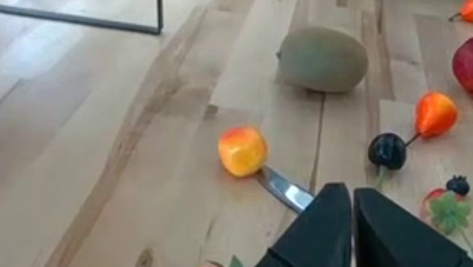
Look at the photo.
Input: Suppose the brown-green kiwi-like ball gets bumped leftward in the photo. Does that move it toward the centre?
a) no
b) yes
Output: b) yes
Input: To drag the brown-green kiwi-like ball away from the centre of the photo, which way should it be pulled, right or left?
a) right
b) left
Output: a) right
